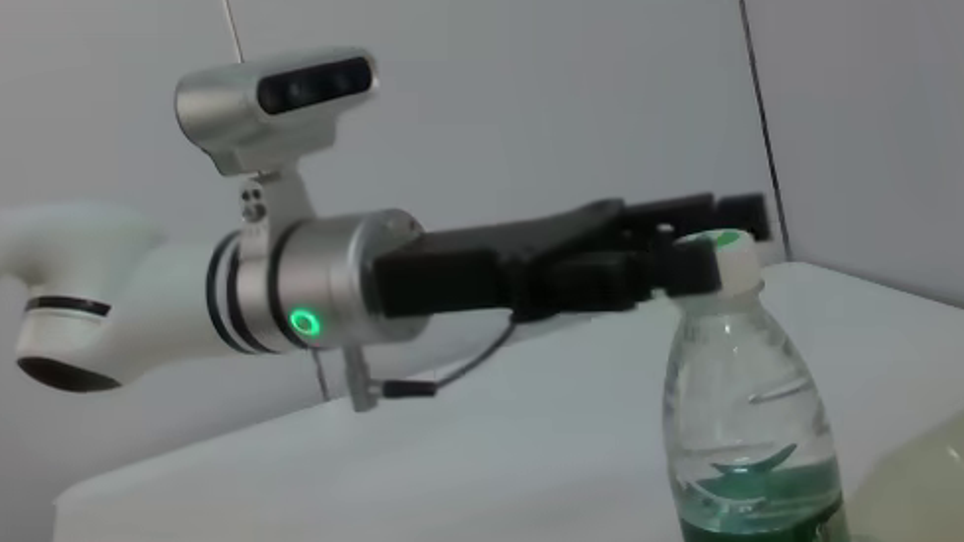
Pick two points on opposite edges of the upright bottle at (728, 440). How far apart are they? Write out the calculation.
Actual span ~ 5.7 cm
Opposite edges: (668, 450), (829, 424)
Span in the image = sqrt((829 - 668)**2 + (450 - 424)**2) = 163 px
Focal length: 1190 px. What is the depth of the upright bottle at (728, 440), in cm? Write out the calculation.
Depth = focal length * actual span / span in the image = 1190 * 5.7 / 163 = 41.6 cm
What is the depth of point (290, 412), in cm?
90.9
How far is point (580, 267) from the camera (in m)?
0.455
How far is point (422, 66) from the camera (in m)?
0.918
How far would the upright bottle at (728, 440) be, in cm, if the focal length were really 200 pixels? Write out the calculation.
Depth = focal length * actual span / span in the image = 200 * 5.7 / 163 = 7.0 cm
